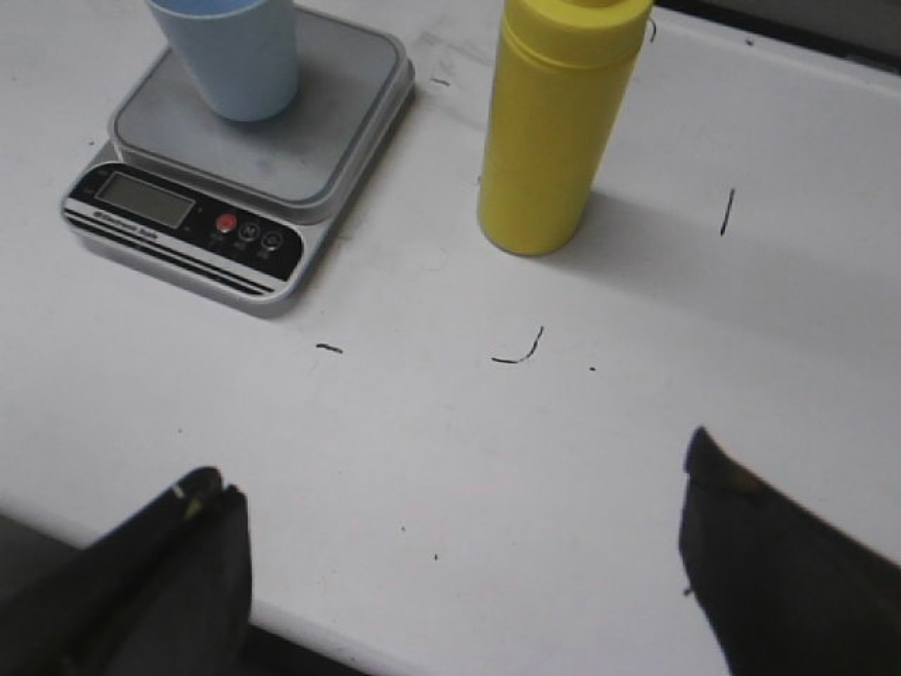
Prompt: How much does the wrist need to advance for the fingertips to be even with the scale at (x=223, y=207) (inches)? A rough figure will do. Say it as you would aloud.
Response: twelve inches

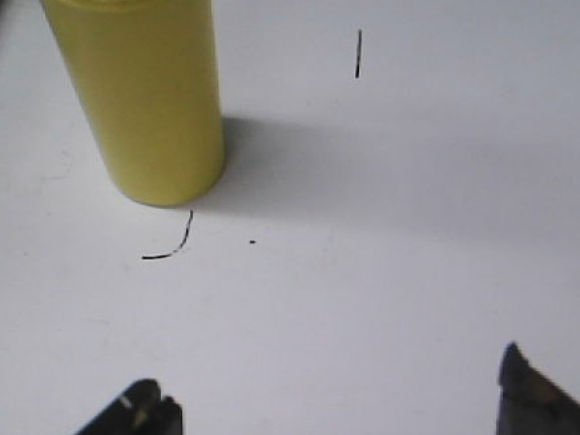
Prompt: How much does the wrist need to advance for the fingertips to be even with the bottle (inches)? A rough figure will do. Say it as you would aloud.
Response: five inches

